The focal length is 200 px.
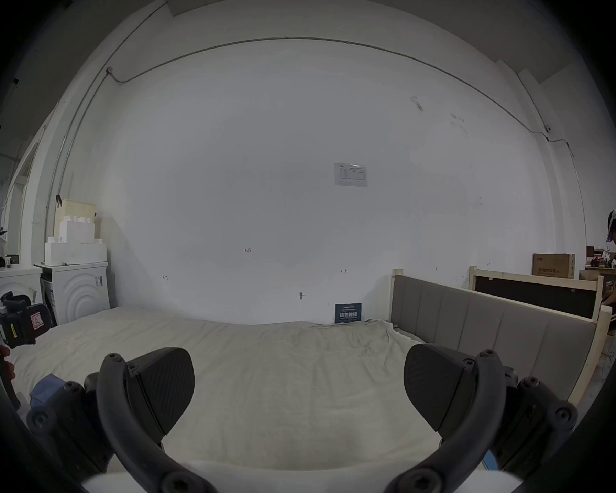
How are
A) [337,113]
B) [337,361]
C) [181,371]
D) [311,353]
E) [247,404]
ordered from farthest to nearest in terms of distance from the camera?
1. [337,113]
2. [311,353]
3. [337,361]
4. [247,404]
5. [181,371]

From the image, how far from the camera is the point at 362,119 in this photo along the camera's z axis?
49.70 inches

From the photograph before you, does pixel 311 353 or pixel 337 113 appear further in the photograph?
pixel 337 113

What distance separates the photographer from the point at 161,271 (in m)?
1.145

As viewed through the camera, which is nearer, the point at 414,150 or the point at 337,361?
the point at 337,361

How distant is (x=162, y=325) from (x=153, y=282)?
0.437 meters

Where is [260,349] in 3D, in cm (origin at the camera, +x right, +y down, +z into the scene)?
(-21.2, 46.5, 78.3)

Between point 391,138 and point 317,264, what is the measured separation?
111.5cm

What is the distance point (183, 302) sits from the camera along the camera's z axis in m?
1.146

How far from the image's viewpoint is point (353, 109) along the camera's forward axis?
1.261 metres

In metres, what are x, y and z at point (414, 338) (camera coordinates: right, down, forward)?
(0.500, 0.422, 0.763)

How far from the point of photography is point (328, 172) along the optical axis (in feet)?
4.048

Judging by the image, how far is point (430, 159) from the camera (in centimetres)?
128.9

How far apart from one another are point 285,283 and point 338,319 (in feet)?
1.368

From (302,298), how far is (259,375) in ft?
2.116

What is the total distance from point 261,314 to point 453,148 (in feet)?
6.864

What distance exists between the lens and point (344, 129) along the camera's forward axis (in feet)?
4.102

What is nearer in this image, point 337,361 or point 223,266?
point 337,361

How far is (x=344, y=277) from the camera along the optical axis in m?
1.220

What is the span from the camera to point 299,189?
1.219 metres

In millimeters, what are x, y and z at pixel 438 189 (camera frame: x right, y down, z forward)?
(1028, -457, 1285)

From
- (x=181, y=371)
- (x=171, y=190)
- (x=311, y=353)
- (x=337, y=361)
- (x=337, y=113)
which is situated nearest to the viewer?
(x=181, y=371)

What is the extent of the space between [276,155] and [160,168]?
0.937 meters
